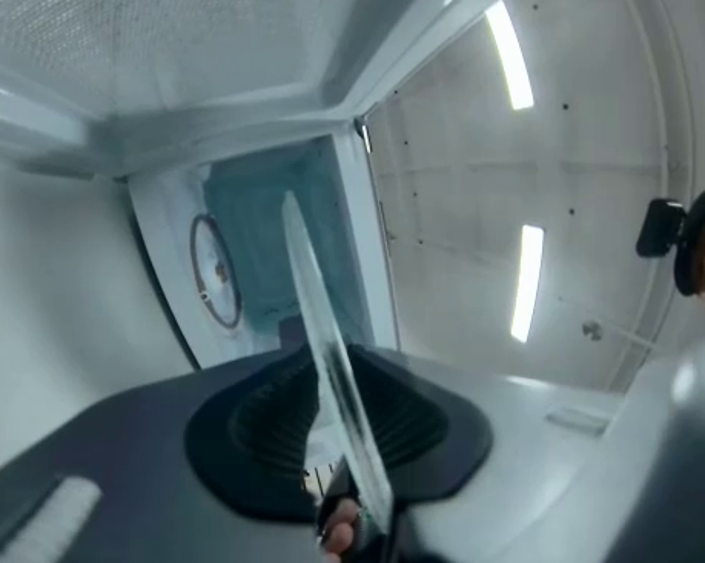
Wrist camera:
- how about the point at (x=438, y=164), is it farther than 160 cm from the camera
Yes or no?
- yes
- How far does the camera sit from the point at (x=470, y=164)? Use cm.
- 287.4 cm
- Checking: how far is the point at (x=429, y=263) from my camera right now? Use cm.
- 473.3 cm
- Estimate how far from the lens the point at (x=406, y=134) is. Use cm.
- 385.1 cm
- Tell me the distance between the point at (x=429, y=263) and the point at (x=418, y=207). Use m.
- 1.160 m
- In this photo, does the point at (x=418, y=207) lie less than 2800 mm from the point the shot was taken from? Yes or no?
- no
